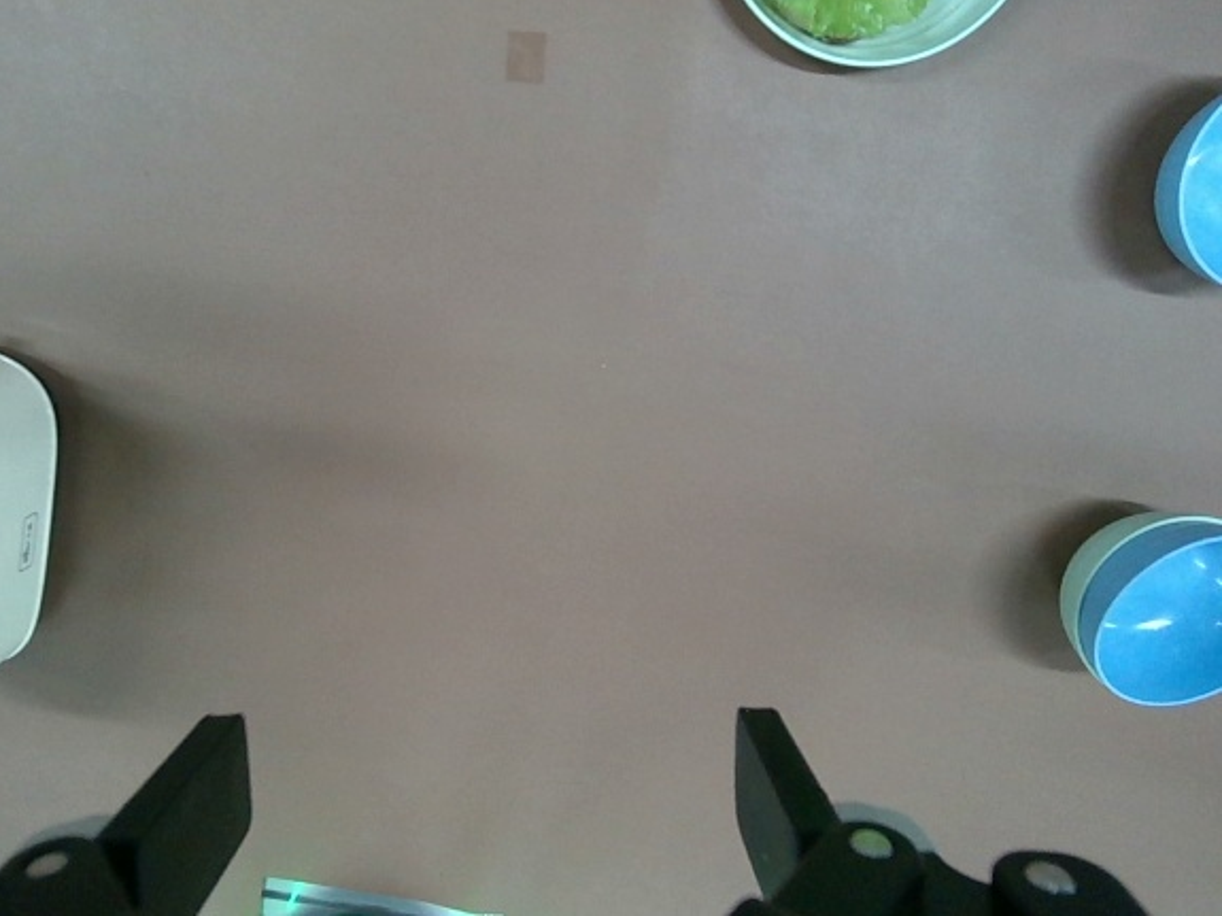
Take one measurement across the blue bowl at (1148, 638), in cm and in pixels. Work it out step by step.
True span ~ 12.8 cm
Edge pixels: (1141, 517), (1141, 704)
Span in pixels = 704 - 517 = 187 px
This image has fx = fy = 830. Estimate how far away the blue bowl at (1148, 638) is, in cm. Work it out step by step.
Distance from the camera = focal length * true span / span in pixels = 830 * 12.8 / 187 = 56.8 cm
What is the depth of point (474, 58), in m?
0.510
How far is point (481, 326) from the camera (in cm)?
55.0
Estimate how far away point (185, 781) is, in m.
0.125
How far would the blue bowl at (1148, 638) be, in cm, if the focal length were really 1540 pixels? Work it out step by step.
Distance from the camera = focal length * true span / span in pixels = 1540 * 12.8 / 187 = 105.4 cm
